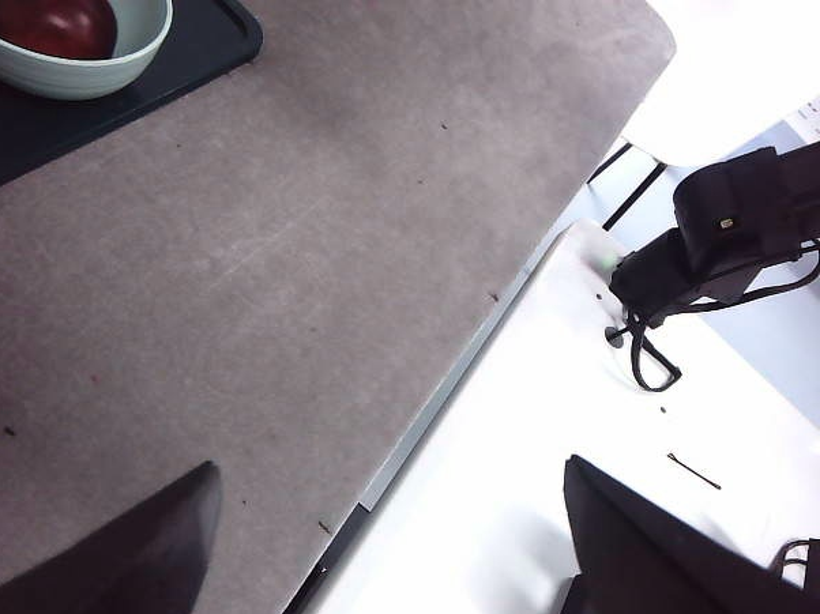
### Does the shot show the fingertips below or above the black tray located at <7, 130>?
The fingertips appear below the black tray located at <7, 130> in the shot.

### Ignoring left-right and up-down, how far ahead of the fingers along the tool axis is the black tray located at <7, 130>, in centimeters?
24.9 centimeters from the fingertips.

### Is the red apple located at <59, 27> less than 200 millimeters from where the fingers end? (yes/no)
No

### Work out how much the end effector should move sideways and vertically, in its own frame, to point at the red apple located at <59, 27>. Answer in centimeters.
Move the gripper 17.5 centimeters left and 10.4 centimeters up.

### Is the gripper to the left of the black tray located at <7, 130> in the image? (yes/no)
No

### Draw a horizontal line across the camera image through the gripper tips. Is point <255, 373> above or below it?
Point <255, 373> appears above the gripper tips in the camera image.

